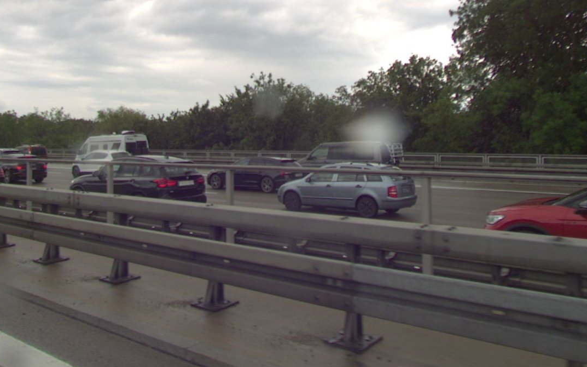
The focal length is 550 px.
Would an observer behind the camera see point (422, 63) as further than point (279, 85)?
Yes

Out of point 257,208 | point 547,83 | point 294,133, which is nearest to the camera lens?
point 257,208

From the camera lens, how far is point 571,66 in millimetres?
38275

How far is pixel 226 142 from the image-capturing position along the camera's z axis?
61.1 m

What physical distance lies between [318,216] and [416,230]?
10.0 feet

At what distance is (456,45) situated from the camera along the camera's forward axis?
40.2 meters

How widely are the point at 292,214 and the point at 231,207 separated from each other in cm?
247

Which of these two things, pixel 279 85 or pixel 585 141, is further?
pixel 279 85

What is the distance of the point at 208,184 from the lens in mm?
14342

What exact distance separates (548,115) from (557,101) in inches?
41.9

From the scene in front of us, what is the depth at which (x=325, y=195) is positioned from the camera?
1561cm

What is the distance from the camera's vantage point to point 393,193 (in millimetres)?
14464

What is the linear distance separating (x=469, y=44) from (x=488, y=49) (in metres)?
2.35

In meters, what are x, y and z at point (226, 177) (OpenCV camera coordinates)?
(-0.80, -0.07, 6.41)

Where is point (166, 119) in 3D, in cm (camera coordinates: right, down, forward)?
(-1559, -750, 6515)

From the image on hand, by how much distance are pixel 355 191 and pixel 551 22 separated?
33.5 metres

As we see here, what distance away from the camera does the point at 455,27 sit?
3910 centimetres

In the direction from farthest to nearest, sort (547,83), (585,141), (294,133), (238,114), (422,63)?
(422,63)
(238,114)
(294,133)
(547,83)
(585,141)

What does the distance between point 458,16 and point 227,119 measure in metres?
31.4

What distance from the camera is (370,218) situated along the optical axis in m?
14.8

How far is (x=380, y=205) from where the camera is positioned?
1470cm

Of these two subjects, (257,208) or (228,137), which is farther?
(228,137)

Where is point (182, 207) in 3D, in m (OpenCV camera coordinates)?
(-2.82, 0.59, 13.65)
